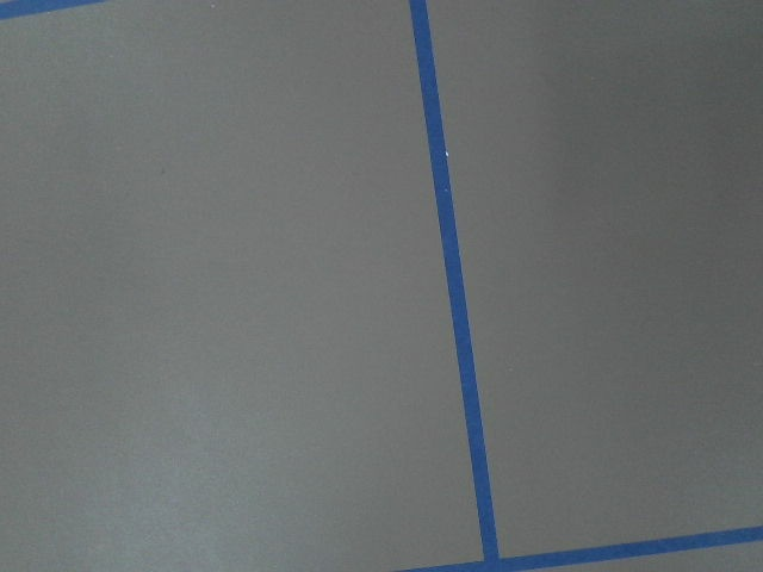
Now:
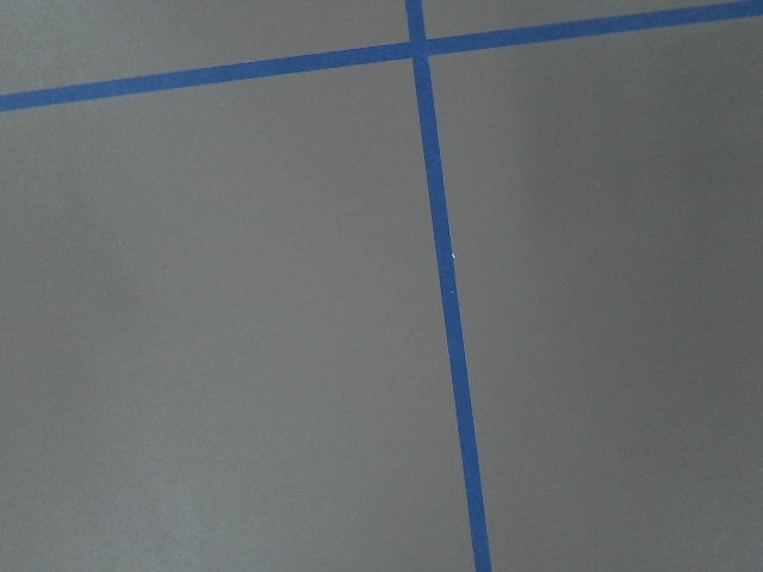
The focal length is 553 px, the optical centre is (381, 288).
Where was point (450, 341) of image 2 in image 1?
[444, 238]
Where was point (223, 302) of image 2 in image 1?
[221, 204]
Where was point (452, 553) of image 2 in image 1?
[449, 443]
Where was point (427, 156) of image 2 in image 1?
[418, 51]
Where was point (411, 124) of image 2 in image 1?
[402, 18]
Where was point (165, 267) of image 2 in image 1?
[163, 171]
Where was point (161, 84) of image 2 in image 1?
out of view
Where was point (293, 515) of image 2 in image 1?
[296, 409]
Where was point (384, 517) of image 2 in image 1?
[383, 410]
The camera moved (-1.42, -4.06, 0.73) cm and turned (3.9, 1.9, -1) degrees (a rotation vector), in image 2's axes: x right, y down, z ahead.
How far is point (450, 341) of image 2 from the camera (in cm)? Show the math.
Match in image 1: (444, 238)
Lens distortion: small
Without the rotation = (444, 238) rotated by (-3.9, -1.9, 1) degrees = (426, 277)
Shift in y = 277 − 341 = -64 px
Pixels from centre = 277 − 288 = -11 px
Depth = (focal length × move down − pixels from centre × move ahead) ÷ shift = (553 × (-4.06) − (-11) × 0.73) ÷ (-64) = (-2245.18 − (-8.03)) ÷ (-64) = -2237.15 ÷ (-64) = 35.0 cm
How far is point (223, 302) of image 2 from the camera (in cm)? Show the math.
Match in image 1: (221, 204)
Lens distortion: small
Without the rotation = (221, 204) rotated by (-3.9, -1.9, 1) degrees = (203, 239)
Shift in y = 239 − 302 = -63 px
Pixels from centre = 239 − 288 = -49 px
Depth = (focal length × move down − pixels from centre × move ahead) ÷ shift = (553 × (-4.06) − (-49) × 0.73) ÷ (-63) = (-2245.18 − (-35.77)) ÷ (-63) = -2209.41 ÷ (-63) = 35.1 cm
